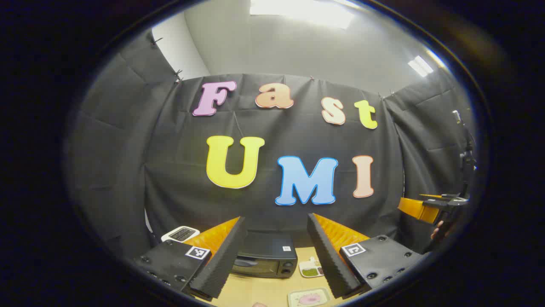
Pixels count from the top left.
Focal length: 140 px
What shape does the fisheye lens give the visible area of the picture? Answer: Roughly round or oval
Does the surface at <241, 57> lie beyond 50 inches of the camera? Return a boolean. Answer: True
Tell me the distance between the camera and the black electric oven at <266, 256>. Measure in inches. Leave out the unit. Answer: 15.0
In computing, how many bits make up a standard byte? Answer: Eight
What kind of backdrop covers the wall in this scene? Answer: Black fabric
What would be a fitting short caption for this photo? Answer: Colorful letters behind a robot gripper
